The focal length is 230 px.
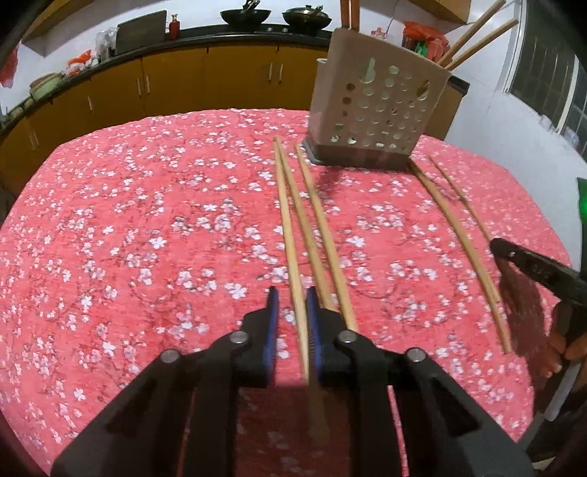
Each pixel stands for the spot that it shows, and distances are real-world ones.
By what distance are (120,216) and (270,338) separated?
0.164 m

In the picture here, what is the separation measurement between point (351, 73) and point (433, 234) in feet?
0.535

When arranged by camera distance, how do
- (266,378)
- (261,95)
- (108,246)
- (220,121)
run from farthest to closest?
(261,95) > (220,121) > (108,246) > (266,378)

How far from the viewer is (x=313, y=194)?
0.186 m

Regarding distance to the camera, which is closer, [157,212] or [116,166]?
[157,212]

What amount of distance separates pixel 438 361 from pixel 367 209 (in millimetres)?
137

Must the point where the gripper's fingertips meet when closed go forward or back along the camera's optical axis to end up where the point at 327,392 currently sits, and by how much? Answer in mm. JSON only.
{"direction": "back", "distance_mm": 33}

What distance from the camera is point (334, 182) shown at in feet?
0.686

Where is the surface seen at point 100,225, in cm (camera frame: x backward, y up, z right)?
(-14.0, 1.2, -16.4)

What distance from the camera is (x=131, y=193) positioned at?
16.7 cm

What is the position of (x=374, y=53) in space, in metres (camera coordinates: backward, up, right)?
(-0.130, 0.154, 0.067)

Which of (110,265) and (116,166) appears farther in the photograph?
(116,166)

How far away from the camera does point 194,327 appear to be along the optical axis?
110 mm

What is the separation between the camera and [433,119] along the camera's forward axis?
1370mm

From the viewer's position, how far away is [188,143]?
0.745 feet

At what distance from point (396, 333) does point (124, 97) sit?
1.523 m

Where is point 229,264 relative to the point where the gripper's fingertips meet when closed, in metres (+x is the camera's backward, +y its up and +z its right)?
(-0.009, 0.019, -0.040)

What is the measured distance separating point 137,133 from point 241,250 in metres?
0.262

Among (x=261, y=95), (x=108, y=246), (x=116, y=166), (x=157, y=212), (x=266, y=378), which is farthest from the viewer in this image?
(x=261, y=95)

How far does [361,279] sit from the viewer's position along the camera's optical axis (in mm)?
145

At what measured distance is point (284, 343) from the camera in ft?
0.370

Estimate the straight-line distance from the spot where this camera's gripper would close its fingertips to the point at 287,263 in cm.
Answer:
2.4

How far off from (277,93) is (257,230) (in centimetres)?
127.1

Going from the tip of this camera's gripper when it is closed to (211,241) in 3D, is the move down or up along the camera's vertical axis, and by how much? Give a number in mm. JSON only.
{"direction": "up", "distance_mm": 34}

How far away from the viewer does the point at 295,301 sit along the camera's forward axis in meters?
0.128

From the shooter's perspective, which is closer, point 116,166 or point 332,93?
point 332,93

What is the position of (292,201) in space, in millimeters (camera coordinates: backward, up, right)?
(-183, 31, 0)
